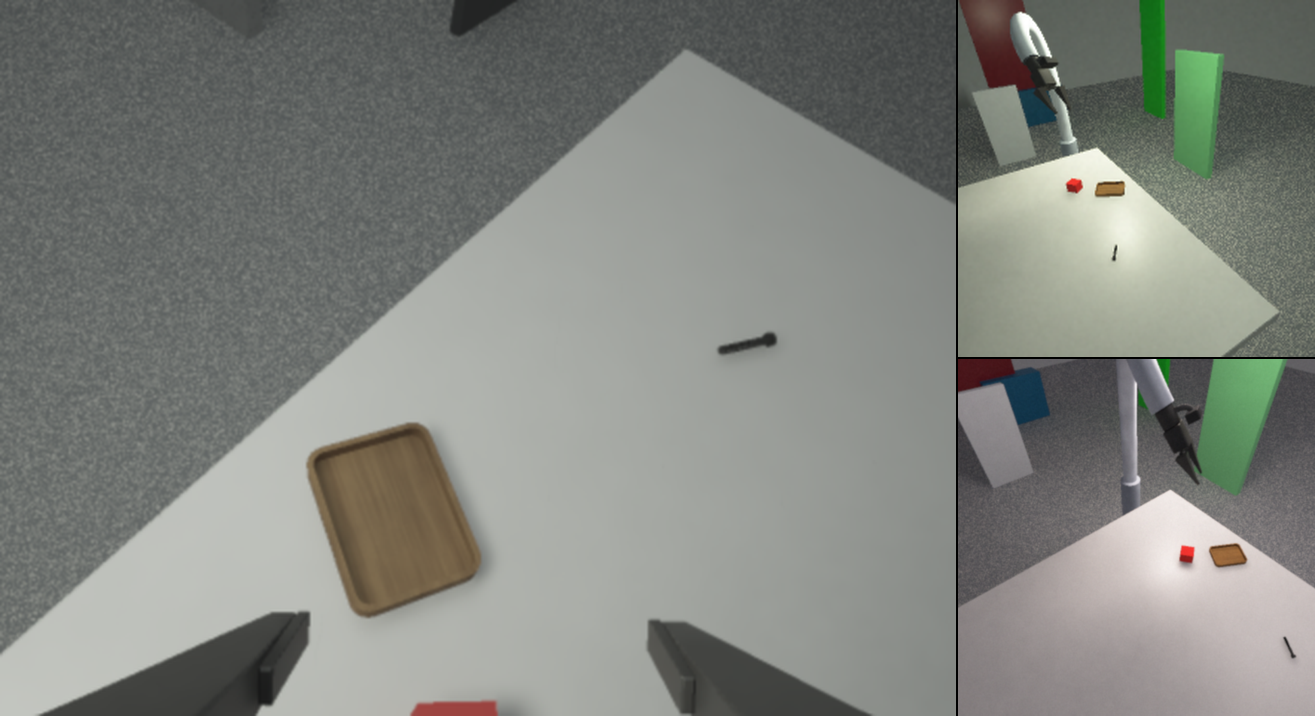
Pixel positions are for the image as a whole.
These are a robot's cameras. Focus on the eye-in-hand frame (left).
Q1. How far away does the tray at (393, 519) sit from the point where this was shot, in mm? Answer in a sentence.
A1. It's 465 mm away.

Q2. How far away does pixel (372, 244) sit from the point where this was shot, in mm? Answer in a sentence.
A2. It's 1437 mm away.

Q3. How far away does the bolt at (748, 344) sit from the point where this was shot, in mm? Answer in a sentence.
A3. It's 595 mm away.

